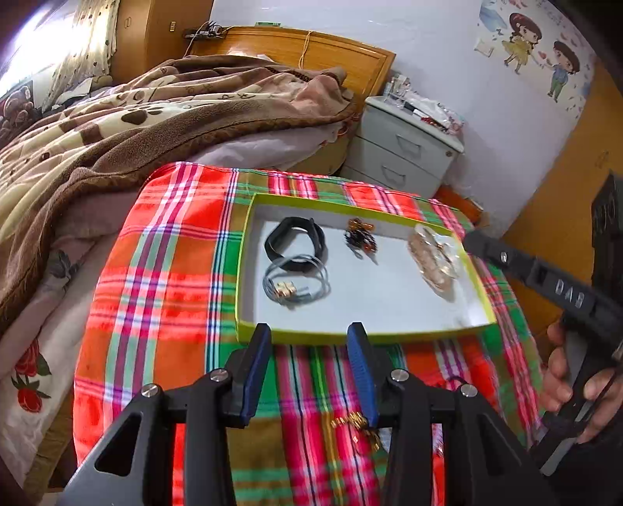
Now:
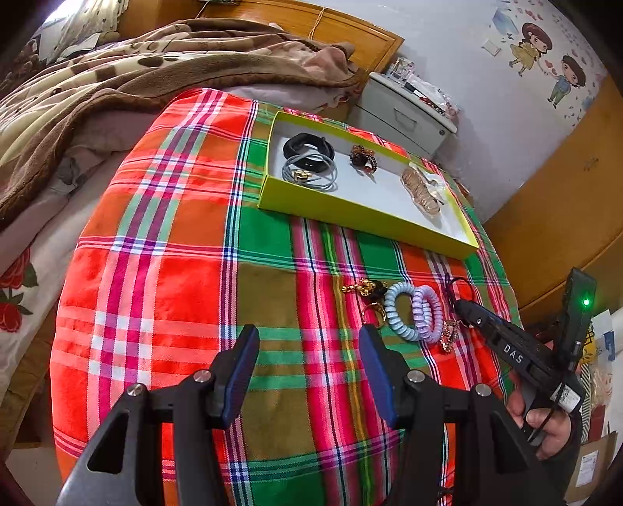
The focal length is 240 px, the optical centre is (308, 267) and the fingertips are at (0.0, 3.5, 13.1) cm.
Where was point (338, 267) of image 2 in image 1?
[329, 400]
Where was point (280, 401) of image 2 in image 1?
out of view
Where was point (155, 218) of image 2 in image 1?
[136, 363]
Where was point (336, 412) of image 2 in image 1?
out of view
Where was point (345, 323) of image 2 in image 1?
[335, 457]
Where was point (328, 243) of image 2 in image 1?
[317, 372]
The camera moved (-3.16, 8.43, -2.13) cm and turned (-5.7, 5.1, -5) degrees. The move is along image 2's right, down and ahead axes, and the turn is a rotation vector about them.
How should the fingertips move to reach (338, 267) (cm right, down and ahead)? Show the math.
Same point in image 1: (329, 400)
Lens distortion: too large to triangulate
Depth by eye ~ 19.3 cm
Right of the camera = (x - centre x) * depth / focal length = (338 - 308) * 19.3 / 240 = 2.4 cm
Down from the camera = (y - centre y) * depth / focal length = (267 - 267) * 19.3 / 240 = 0.0 cm
From the fingertips = (right, down, depth) - fingertips = (2.4, 0.0, 19.3) - (0.0, 3.5, 13.1) = (2.4, -3.5, 6.2) cm
Would the fingertips close on that exact spot? no
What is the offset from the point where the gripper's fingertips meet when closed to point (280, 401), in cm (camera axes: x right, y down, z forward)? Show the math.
Same point in image 1: out of view, so can't triangulate
Depth by eye ~ 12.5 cm
Right of the camera ~ -1.6 cm
Down from the camera ~ 7.9 cm
From the fingertips = (right, down, depth) - fingertips = (-1.6, 7.9, 12.5) - (0.0, 3.5, 13.1) = (-1.6, 4.4, -0.6) cm
Would the fingertips close on that exact spot? no
